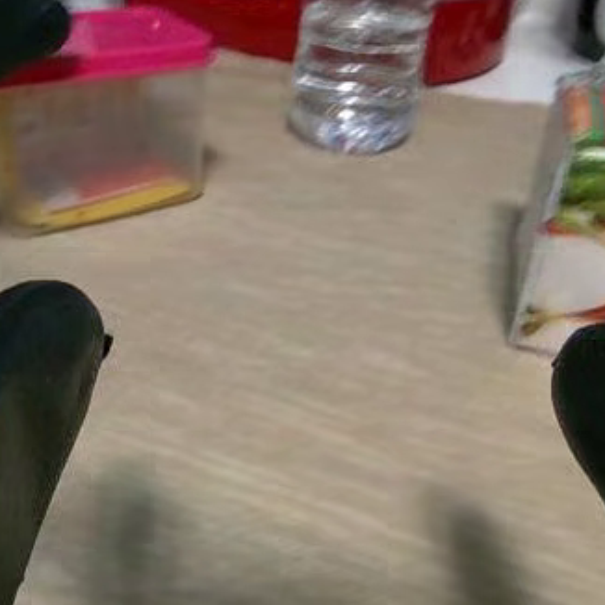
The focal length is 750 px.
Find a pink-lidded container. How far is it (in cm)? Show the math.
Pixel: (93, 141)
Opposite edges: (88, 14), (110, 218)
Apparent size = √((110 - 88)² + (218 - 14)²) = 205 px
Real size ≈ 7.6 cm
Distance = focal length × real size / apparent size = 750 × 7.6 / 205 = 27.8 cm
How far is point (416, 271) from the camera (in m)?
0.256
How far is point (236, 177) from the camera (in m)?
0.310
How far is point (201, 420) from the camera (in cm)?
19.5
